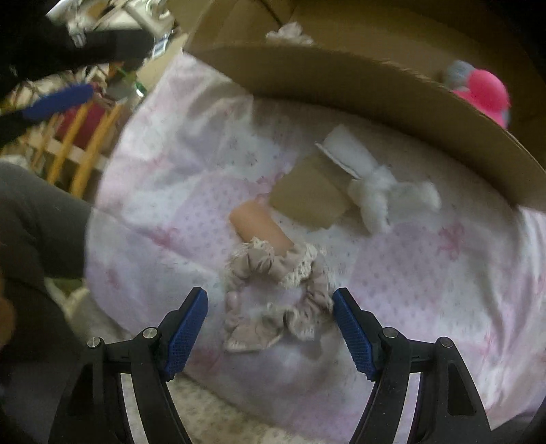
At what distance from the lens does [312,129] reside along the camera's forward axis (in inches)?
5.48

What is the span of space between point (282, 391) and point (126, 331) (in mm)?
158

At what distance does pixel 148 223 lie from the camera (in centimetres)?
14.8

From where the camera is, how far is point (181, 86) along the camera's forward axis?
0.181 m

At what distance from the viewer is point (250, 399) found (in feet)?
0.372

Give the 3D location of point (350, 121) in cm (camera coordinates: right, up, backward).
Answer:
(5.9, 8.6, -13.1)

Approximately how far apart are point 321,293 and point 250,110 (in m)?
0.152

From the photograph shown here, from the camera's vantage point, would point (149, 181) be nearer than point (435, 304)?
No

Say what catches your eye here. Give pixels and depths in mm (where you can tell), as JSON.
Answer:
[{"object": "white fluffy bow", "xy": [382, 194], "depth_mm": 95}, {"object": "peach tube", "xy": [259, 225], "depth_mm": 124}, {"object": "beige lace-trimmed scrunchie", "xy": [276, 297]}]

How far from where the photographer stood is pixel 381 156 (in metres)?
0.122

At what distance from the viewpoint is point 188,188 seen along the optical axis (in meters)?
0.159

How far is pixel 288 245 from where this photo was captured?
4.76 inches

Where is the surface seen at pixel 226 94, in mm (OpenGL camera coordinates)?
(-42, 135, -163)

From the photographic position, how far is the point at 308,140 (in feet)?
0.455

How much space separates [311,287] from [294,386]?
0.067m

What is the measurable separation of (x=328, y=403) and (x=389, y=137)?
0.608 ft

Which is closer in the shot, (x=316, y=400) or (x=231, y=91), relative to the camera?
(x=316, y=400)
